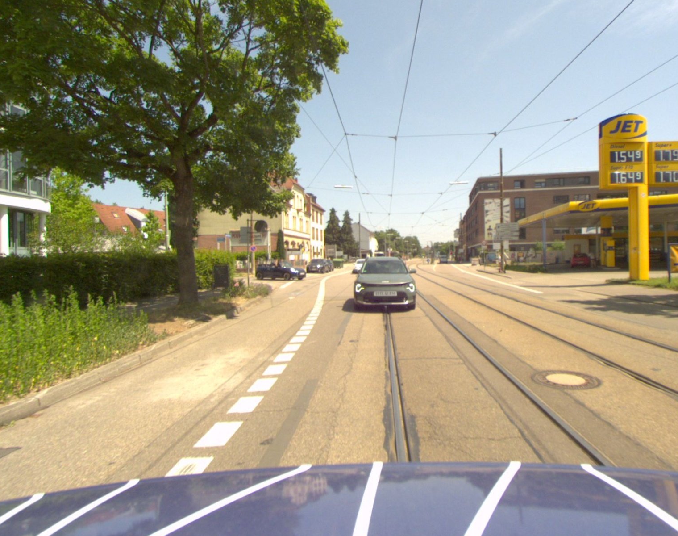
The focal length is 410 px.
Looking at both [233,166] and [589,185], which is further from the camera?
[589,185]

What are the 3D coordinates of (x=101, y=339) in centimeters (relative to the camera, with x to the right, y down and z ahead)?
(-374, 114, 696)

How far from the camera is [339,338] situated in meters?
8.47

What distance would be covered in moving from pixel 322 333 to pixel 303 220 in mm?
59982

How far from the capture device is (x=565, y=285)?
20688mm

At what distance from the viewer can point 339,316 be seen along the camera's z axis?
11754 millimetres

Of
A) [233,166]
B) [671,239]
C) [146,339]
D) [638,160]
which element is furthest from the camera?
[671,239]

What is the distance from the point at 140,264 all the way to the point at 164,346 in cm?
842

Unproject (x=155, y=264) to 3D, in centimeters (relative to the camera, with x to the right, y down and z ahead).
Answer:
(-696, -15, 1655)

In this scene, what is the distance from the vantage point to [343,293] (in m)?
18.9

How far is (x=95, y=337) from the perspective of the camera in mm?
7174

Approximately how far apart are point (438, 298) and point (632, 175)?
1148cm

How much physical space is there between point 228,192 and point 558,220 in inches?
1420

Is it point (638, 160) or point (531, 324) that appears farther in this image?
point (638, 160)

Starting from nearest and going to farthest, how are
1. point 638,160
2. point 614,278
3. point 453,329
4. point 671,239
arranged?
point 453,329 → point 638,160 → point 614,278 → point 671,239

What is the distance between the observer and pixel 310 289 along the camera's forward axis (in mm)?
21283

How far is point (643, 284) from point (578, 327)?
449 inches

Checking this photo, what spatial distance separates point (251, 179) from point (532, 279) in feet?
64.2

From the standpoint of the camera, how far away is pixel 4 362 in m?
4.93

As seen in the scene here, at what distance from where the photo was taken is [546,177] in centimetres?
7548

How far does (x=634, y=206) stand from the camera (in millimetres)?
17984

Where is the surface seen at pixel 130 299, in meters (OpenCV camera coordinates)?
(-7.25, 1.12, 15.24)

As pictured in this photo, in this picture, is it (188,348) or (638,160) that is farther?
(638,160)
